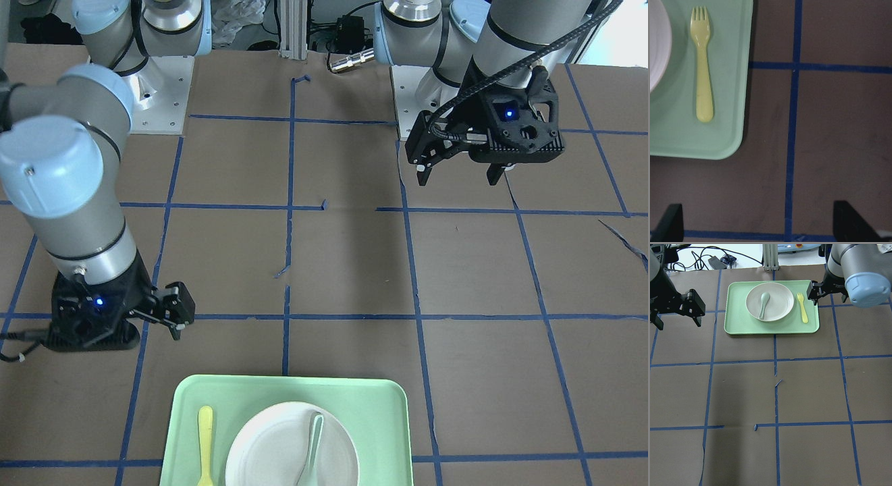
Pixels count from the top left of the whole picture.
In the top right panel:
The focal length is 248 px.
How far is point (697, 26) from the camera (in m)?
0.330
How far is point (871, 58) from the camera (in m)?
0.335
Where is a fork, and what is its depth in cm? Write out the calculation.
Location: (703, 64)
Endpoints: (698, 7), (707, 122)
Apparent span = √((707 - 698)² + (122 - 7)²) = 115 px
True span ≈ 15.6 cm
Distance = focal length · true span / apparent span = 248 · 15.6 / 115 = 33.6 cm
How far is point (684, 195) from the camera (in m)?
0.336
